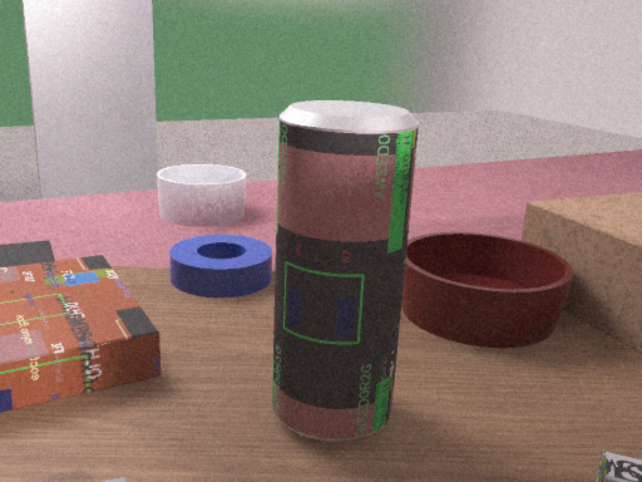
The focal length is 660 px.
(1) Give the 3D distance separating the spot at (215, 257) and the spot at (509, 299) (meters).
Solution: 0.200
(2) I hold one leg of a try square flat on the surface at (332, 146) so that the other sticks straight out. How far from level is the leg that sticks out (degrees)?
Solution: 0
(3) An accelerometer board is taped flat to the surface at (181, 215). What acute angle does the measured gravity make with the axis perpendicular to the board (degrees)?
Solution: 87
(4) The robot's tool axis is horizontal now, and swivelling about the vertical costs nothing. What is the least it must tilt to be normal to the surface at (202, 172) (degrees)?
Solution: 0
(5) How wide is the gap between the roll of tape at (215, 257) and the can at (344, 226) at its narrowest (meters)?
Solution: 0.107
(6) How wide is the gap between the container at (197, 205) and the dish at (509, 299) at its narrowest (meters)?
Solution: 0.181
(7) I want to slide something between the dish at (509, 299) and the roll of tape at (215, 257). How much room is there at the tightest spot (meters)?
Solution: 0.083
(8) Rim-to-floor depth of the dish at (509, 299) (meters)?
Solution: 0.027
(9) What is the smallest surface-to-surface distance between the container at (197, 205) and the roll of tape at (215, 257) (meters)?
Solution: 0.077
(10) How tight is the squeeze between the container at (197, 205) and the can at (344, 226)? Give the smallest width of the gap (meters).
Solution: 0.249
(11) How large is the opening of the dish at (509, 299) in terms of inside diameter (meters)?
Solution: 0.092
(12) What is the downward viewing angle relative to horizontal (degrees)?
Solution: 19
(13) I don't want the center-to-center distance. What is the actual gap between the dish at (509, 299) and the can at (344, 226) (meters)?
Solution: 0.069
